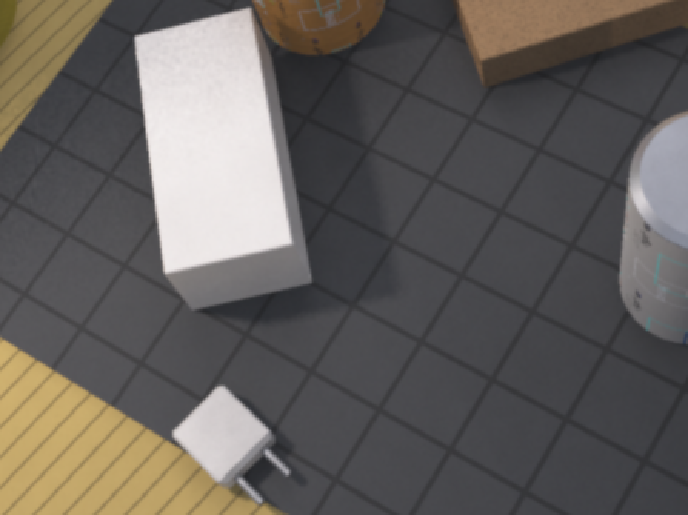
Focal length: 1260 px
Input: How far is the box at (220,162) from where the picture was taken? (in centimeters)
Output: 64.0
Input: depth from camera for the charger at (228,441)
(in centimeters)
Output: 62.1
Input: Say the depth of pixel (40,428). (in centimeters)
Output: 65.8
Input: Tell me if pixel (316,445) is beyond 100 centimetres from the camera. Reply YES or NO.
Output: NO
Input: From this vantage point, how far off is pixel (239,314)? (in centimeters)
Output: 66.2
